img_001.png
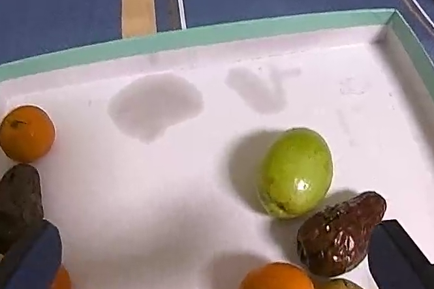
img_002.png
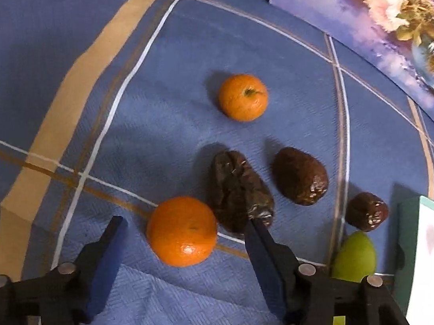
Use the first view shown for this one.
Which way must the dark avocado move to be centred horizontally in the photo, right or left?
right

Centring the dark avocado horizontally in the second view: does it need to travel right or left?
left

